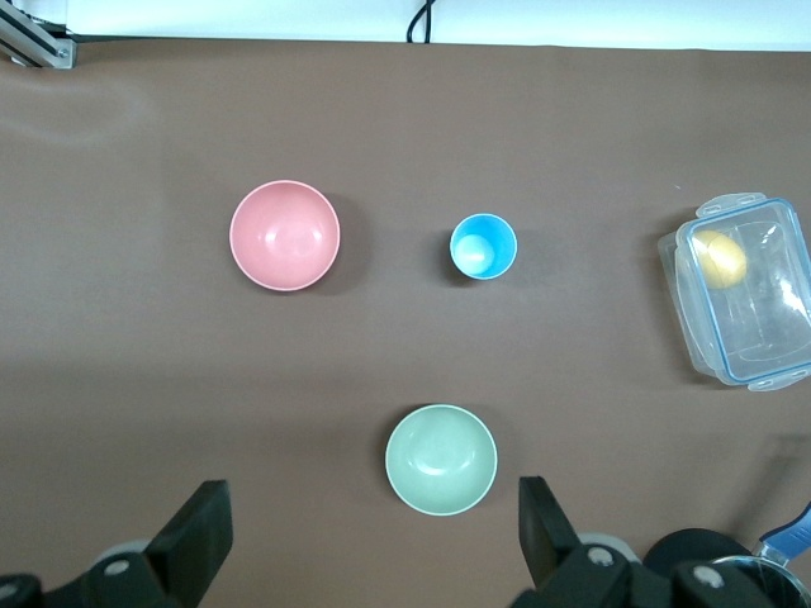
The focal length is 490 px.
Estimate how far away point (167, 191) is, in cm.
64.4
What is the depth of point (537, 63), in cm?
64.1
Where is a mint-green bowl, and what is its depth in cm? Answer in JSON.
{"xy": [440, 450], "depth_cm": 63.0}
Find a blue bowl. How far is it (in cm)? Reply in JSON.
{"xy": [483, 240], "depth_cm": 62.4}
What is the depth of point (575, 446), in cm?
63.3
